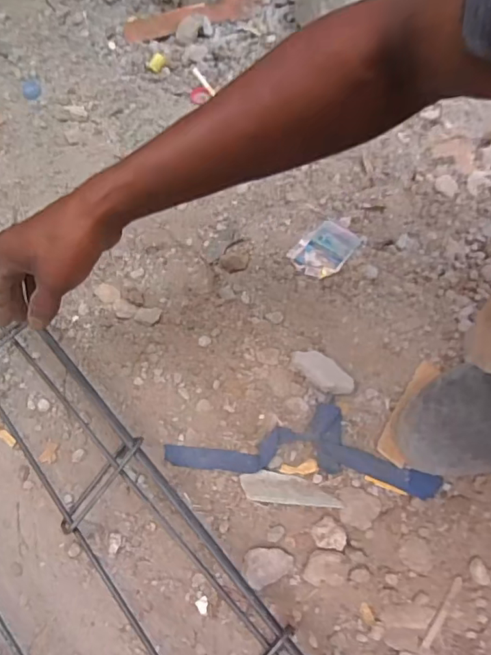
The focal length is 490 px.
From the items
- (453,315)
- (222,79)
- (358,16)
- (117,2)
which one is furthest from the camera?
(117,2)

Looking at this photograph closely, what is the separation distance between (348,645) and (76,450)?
332 millimetres

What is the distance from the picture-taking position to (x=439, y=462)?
49.9 centimetres

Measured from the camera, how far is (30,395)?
0.55 meters

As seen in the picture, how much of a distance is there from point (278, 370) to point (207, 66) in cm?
53.6

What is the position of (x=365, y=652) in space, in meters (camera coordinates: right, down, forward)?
(0.107, 0.298, 0.443)

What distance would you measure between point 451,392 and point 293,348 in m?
0.17

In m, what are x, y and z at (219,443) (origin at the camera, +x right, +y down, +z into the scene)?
(-0.031, 0.130, 0.536)

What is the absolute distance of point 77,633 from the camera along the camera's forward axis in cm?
43.7

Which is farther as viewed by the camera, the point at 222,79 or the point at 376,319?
the point at 222,79

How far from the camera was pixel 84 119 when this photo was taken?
788 millimetres

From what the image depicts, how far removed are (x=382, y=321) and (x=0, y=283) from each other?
426 millimetres

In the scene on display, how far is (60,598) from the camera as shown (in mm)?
452

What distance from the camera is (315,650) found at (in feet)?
1.47

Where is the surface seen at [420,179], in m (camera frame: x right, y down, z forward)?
(0.224, -0.190, 0.705)

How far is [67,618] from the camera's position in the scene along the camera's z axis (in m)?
0.44

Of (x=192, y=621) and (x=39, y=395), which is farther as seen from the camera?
(x=39, y=395)

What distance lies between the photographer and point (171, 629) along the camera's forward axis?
449mm

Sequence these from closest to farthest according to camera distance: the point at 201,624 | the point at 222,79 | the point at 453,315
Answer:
1. the point at 201,624
2. the point at 453,315
3. the point at 222,79

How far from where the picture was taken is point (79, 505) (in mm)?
493

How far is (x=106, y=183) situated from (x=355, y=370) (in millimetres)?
361

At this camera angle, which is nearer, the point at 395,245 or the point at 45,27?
the point at 395,245

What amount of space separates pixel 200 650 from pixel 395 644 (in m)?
0.18
